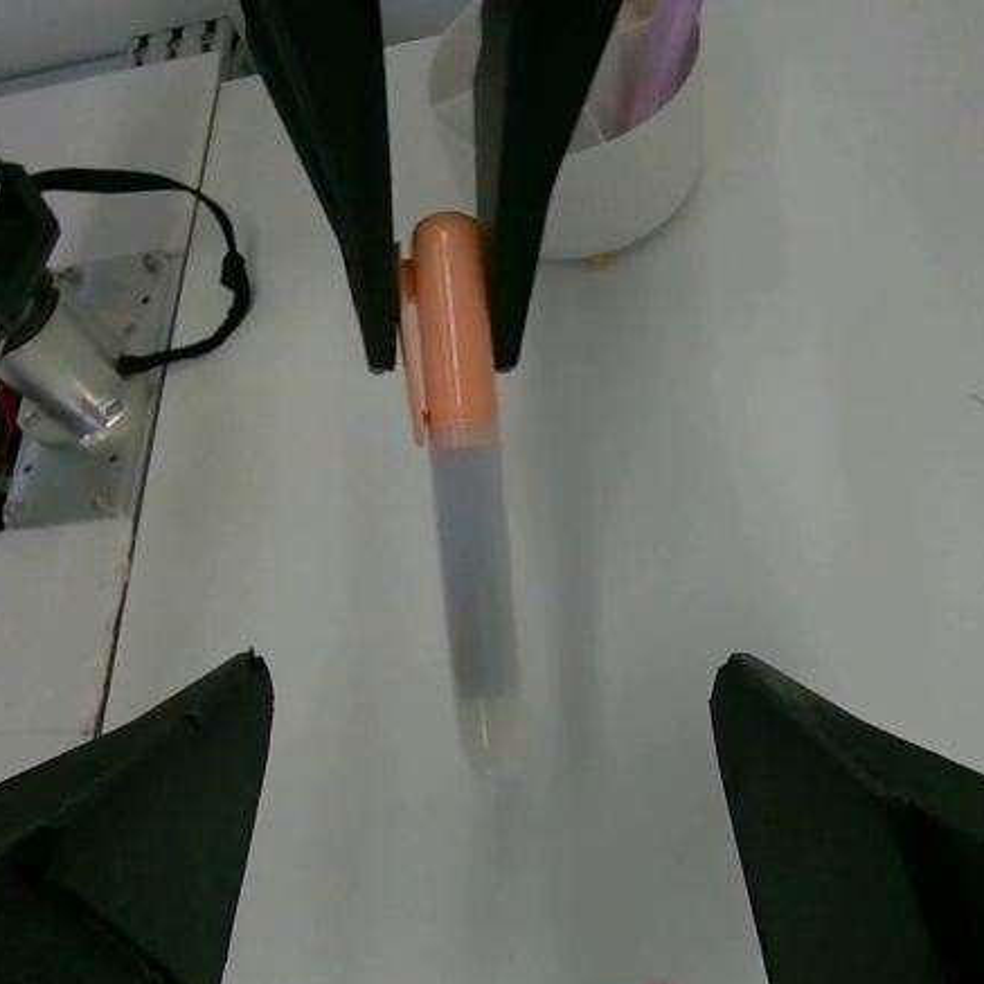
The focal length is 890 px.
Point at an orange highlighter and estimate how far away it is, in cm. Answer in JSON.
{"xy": [442, 275], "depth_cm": 17.1}
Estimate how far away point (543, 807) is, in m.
0.41
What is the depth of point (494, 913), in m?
0.39
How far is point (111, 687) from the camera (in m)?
0.48
